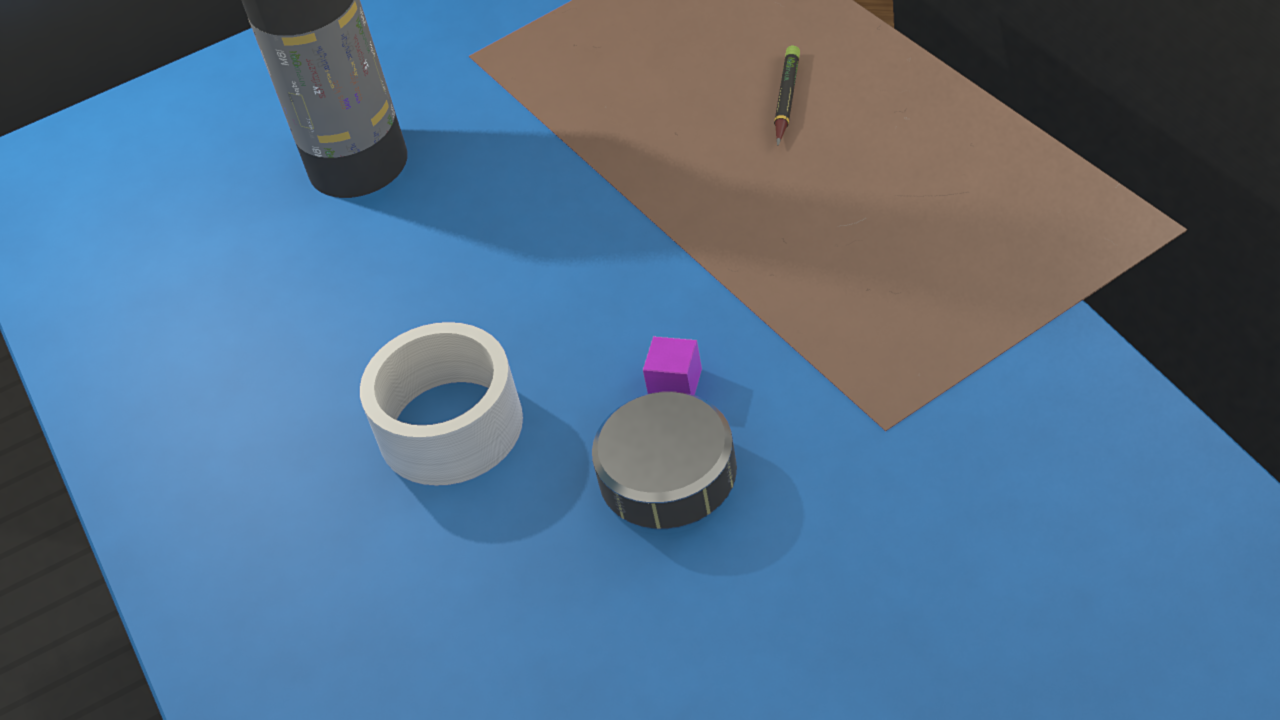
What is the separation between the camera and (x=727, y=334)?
3.838 ft

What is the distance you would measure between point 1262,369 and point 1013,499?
56.9cm

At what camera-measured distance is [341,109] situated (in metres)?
1.252

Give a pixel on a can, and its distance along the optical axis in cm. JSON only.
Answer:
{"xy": [664, 460], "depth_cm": 106.2}

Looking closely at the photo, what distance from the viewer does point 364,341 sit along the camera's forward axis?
1.212 meters

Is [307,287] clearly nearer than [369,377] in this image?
No

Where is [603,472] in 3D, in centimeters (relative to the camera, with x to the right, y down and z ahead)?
(-2.2, 6.7, 106.4)

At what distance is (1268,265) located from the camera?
1.444m

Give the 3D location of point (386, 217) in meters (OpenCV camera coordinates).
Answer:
(-0.183, -0.103, 1.292)

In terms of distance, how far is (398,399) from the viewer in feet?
3.800

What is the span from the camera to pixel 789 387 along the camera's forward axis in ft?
3.715

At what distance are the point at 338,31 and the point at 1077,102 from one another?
706 millimetres

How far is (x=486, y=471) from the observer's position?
112.1 cm

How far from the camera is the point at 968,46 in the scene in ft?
5.672

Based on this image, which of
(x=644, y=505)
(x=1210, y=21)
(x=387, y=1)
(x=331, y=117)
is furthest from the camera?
(x=387, y=1)

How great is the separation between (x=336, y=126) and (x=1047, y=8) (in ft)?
2.175

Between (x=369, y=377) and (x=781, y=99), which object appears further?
(x=781, y=99)

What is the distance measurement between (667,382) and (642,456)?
7.4cm
